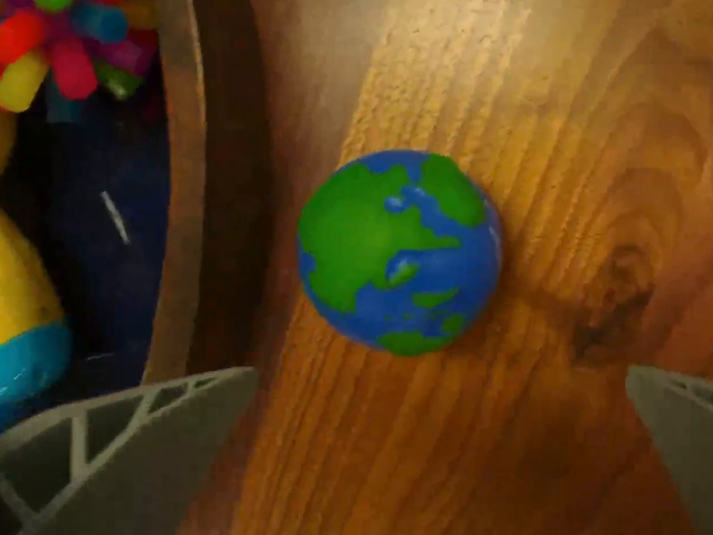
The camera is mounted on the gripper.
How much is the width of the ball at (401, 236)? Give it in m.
Roughly 0.058 m.
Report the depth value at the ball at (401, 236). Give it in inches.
Roughly 5.9 in.
